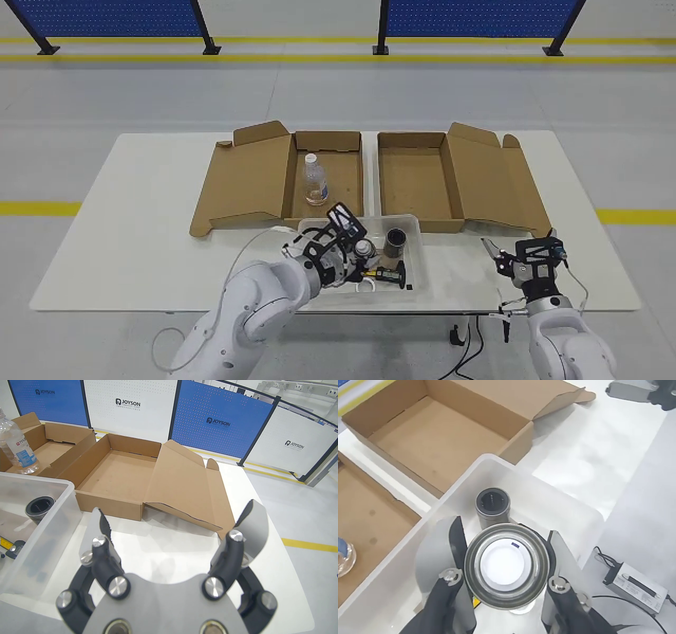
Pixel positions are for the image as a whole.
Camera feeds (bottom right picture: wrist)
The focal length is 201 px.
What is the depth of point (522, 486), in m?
0.30
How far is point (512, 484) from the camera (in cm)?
31.7
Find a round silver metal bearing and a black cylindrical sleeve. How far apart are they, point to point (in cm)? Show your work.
Round silver metal bearing: pixel (507, 565), depth ≈ 10.9 cm
Black cylindrical sleeve: pixel (491, 506), depth ≈ 30.6 cm
Gap across the image ≈ 6.3 cm
Depth gap = 30.6 − 10.9 = 19.7 cm
Straight-line distance = √(gap across the image² + depth gap²) = √(6.3² + 19.7²) = 20.7 cm
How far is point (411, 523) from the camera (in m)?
0.35
